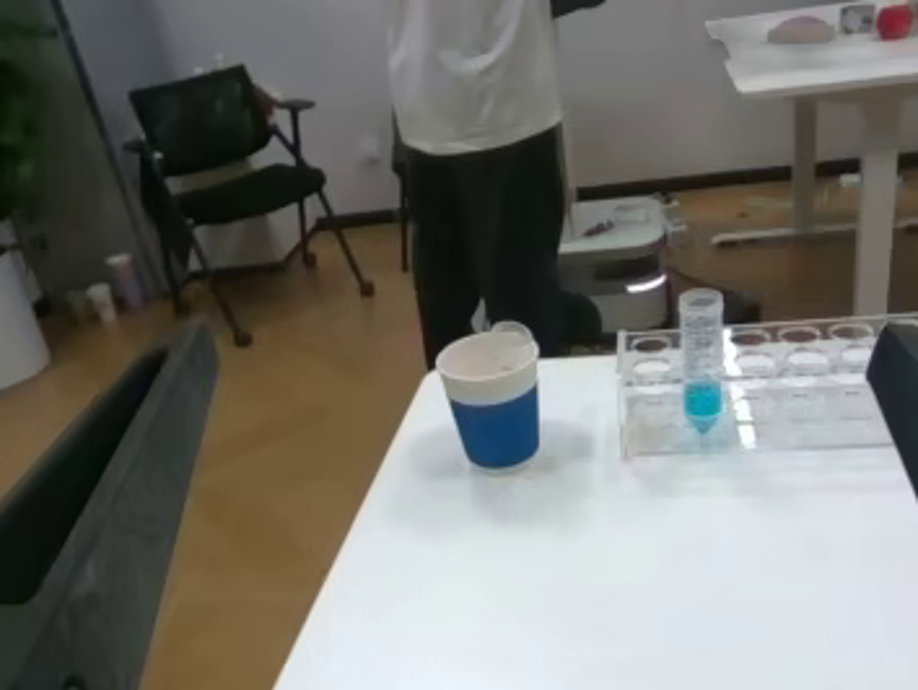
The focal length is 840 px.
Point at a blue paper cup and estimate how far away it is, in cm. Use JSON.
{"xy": [488, 361], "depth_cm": 65.1}
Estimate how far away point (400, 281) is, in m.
3.07
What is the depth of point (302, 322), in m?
2.89
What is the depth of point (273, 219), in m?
3.33
